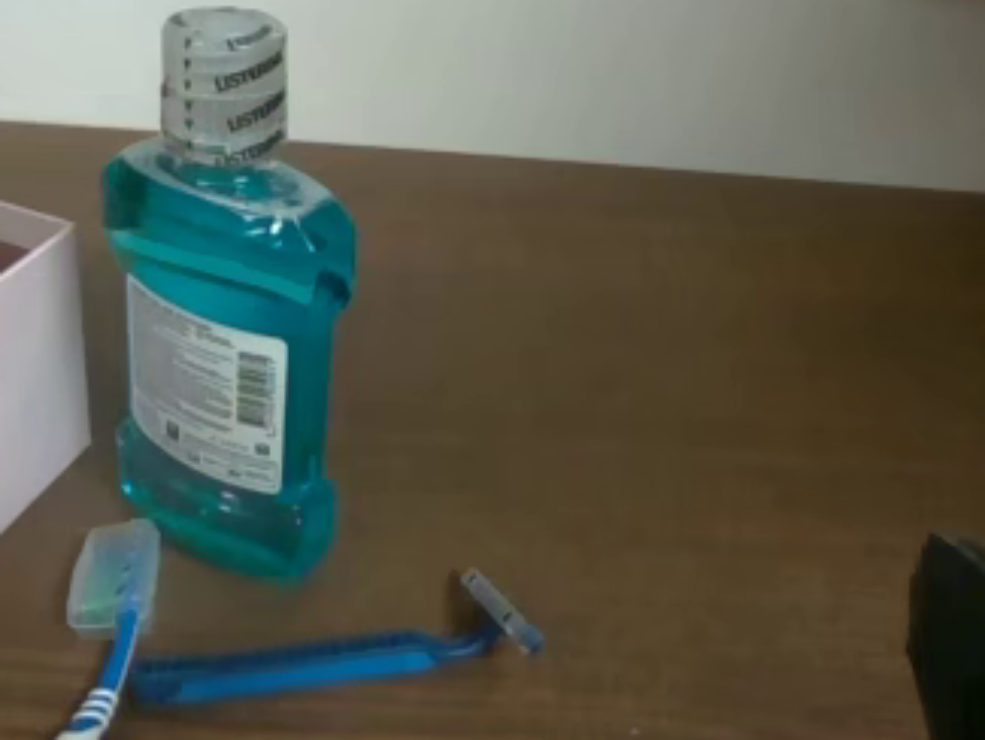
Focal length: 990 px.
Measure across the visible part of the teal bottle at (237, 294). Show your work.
True size ~ 6.5 cm
Edges: (128, 294), (350, 294)
Apparent size = 350 - 128 = 222 px
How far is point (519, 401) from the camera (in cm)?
41.3
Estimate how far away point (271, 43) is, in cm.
24.5
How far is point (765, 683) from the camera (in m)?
0.298
